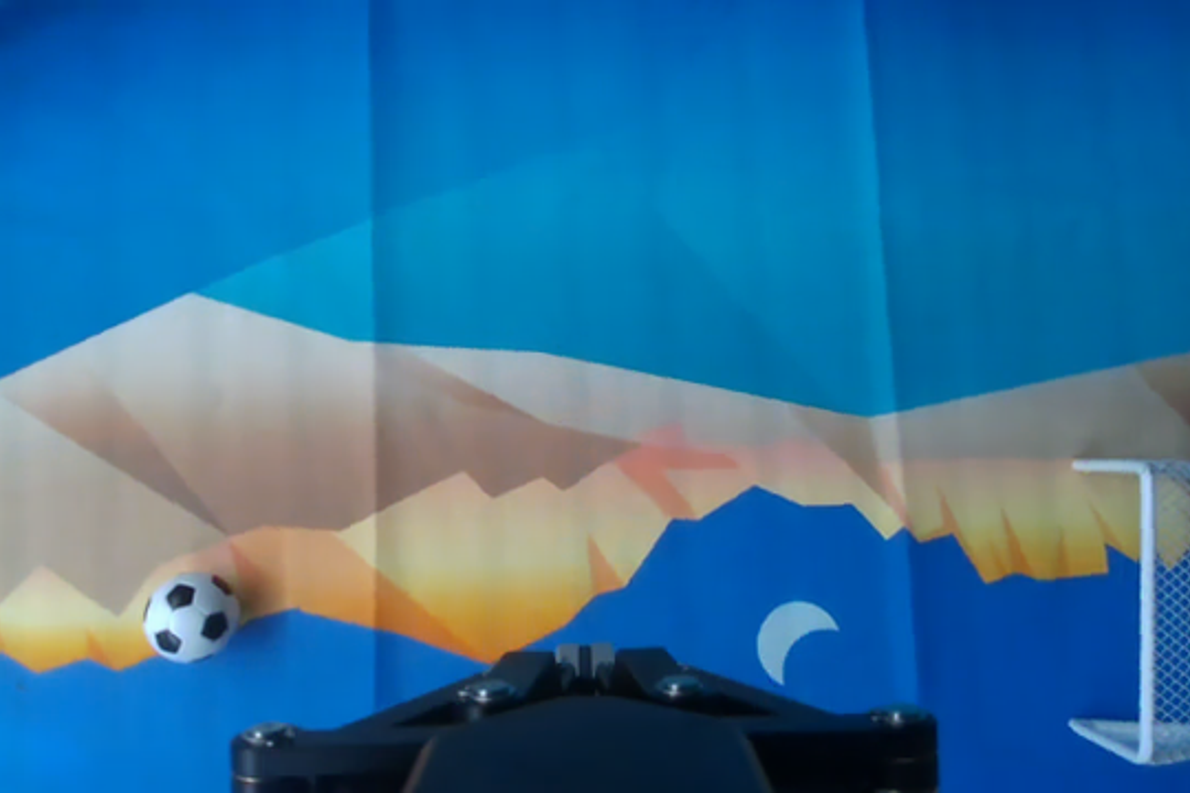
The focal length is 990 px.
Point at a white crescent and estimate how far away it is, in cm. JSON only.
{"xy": [801, 617], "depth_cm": 43.0}
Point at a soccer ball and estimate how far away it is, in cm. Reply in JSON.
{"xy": [192, 606], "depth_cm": 39.2}
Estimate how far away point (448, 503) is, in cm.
42.9
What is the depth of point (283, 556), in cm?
42.5
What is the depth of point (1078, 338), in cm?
44.5
